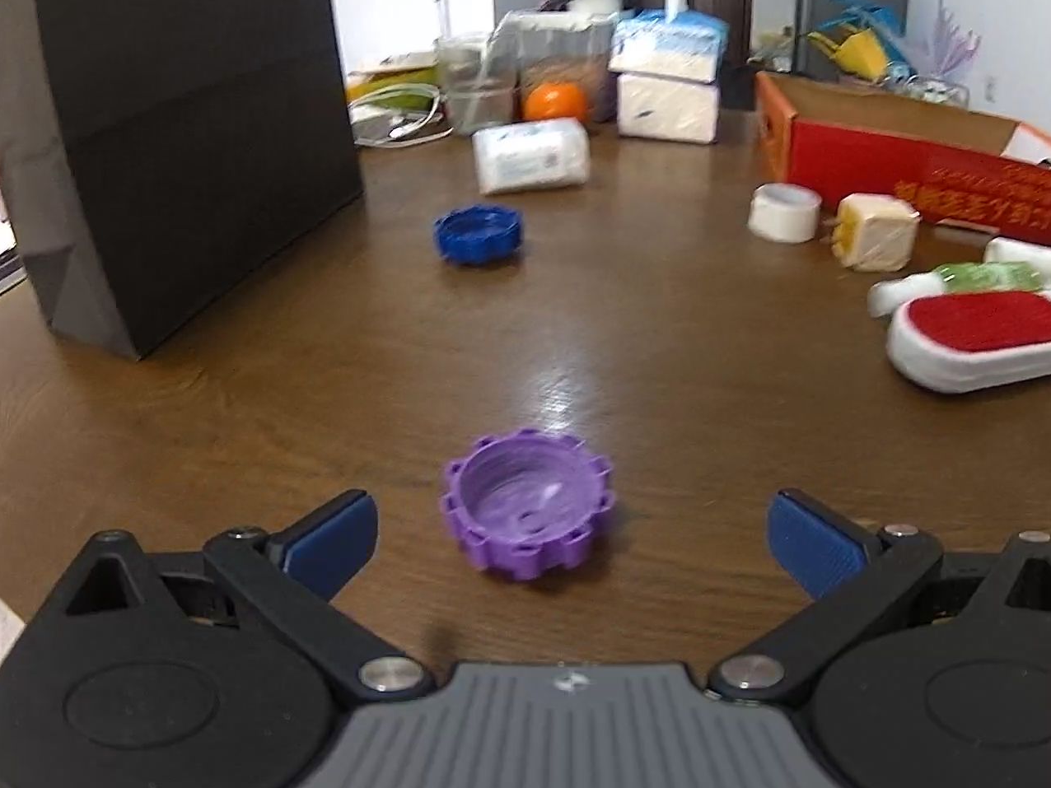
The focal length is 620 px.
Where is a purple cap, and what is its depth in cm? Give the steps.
Position in the image: (529, 501)
Edges: (441, 504), (613, 504)
Apparent span = 613 - 441 = 172 px
Physical span ≈ 5.4 cm
Distance = focal length · physical span / apparent span = 620 · 5.4 / 172 = 19.5 cm
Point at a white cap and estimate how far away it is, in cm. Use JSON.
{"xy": [890, 294], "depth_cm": 29.4}
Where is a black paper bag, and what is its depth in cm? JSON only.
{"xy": [158, 71], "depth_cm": 25.8}
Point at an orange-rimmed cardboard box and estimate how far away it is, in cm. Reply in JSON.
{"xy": [987, 171], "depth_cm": 38.5}
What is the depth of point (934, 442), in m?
0.229
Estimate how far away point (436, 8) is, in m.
2.583
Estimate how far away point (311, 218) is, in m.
0.419
